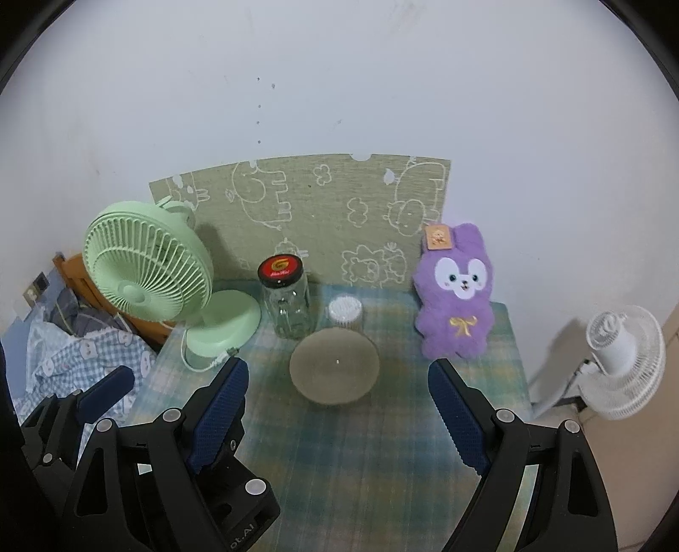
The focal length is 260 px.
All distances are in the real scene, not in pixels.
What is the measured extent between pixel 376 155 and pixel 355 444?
16.68 inches

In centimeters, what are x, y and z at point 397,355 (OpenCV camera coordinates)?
(10.1, 10.9, 42.7)

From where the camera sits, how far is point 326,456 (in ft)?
1.018

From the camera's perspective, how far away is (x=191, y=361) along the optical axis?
0.436 meters

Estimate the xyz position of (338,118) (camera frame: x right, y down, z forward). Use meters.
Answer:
(0.001, -0.253, 0.326)

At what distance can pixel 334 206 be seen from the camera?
16.93 inches

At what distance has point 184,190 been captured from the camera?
0.440 m

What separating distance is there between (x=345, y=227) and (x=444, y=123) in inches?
9.77

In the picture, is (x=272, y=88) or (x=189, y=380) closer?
(x=272, y=88)

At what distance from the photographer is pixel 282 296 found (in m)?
0.392

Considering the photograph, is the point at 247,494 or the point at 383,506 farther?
the point at 383,506

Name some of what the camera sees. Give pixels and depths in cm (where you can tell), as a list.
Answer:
- purple plush rabbit (456, 297): 36.9 cm
- white floor fan (620, 361)
- bowl (335, 367): 37.9 cm

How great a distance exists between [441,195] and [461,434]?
38.9 cm

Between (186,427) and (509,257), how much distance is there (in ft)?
1.765

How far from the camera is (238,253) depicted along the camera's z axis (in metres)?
0.533

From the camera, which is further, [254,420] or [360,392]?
[254,420]

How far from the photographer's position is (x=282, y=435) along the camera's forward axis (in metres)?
0.336

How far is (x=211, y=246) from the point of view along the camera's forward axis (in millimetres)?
531
